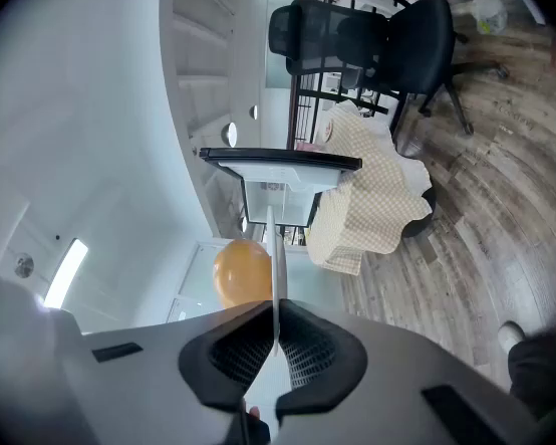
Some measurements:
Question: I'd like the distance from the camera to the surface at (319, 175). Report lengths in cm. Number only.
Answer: 45.8

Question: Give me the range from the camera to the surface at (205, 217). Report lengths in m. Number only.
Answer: 2.294

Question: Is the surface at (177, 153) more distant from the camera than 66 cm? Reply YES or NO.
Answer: YES.

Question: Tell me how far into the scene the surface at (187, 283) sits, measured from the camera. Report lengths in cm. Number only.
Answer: 207.6

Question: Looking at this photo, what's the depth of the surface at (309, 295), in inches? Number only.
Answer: 80.1

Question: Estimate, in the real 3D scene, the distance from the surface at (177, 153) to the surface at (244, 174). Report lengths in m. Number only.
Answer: 1.417

